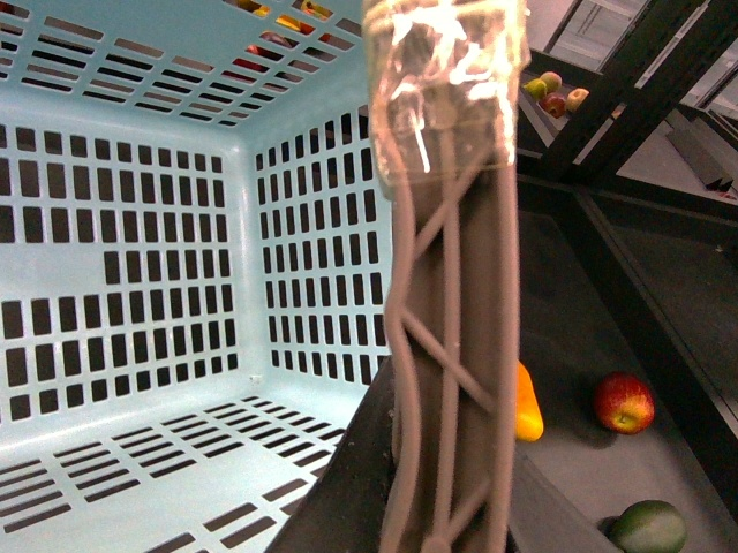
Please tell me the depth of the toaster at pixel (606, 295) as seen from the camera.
not in the image
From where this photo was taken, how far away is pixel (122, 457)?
253 millimeters
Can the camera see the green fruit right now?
yes
